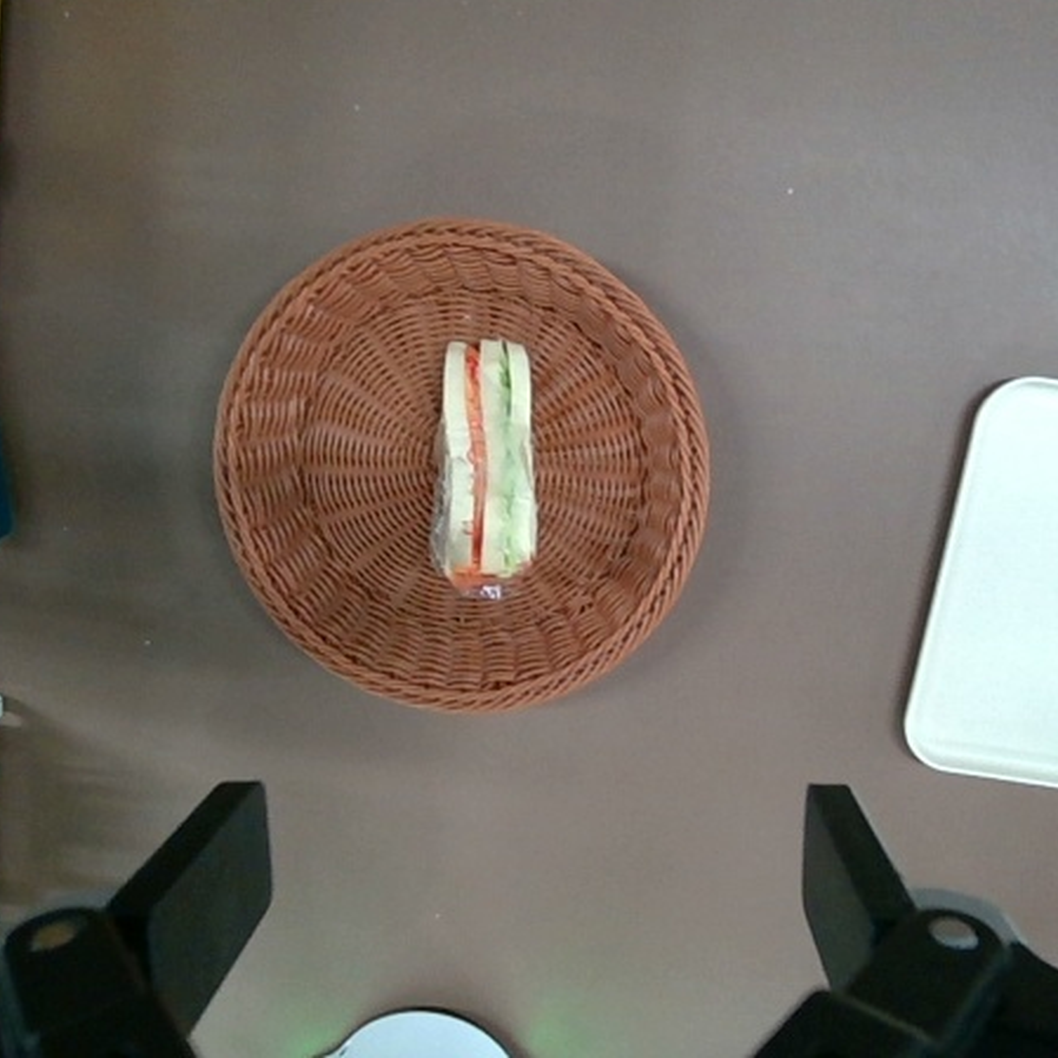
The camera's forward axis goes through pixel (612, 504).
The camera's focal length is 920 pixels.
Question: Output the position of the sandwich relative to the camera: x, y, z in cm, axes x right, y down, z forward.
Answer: (-7.0, -2.4, 50.4)

